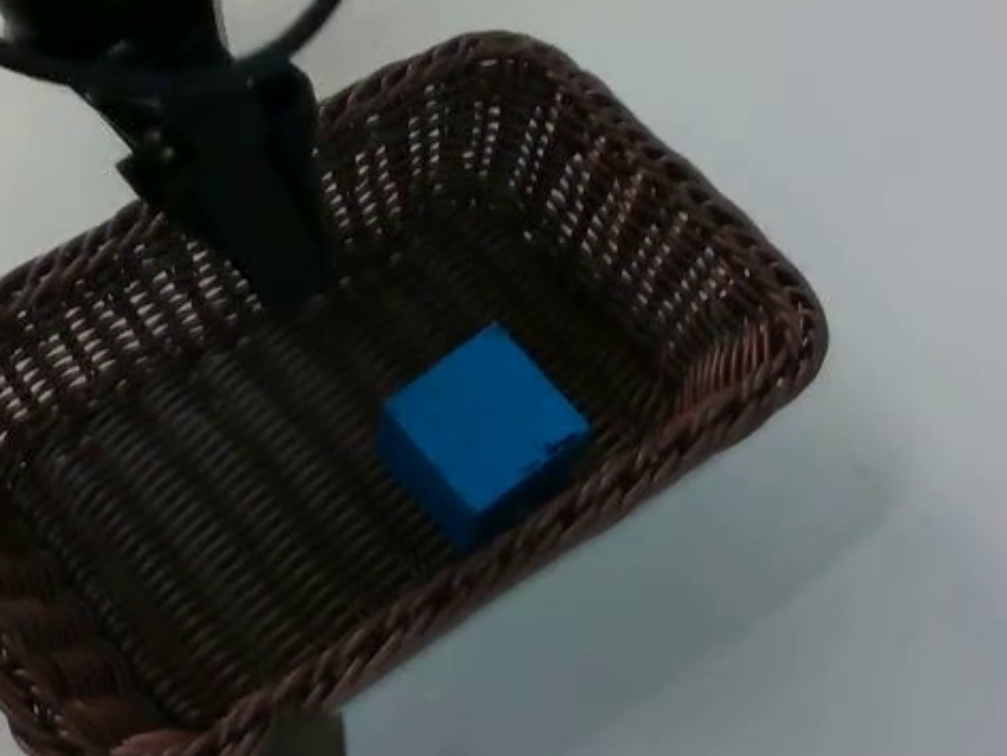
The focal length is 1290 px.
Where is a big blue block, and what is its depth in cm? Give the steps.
Position in the image: (482, 435)
Endpoints: (416, 494), (548, 379)
Apparent size = √((548 − 416)² + (494 − 379)²) = 175 px
Real size ≈ 6.0 cm
Distance = focal length × real size / apparent size = 1290 × 6.0 / 175 = 44.2 cm
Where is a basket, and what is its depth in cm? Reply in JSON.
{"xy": [122, 465], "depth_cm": 48.2}
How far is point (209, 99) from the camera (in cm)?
33.2
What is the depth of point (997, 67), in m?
0.57
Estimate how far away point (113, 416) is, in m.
0.49
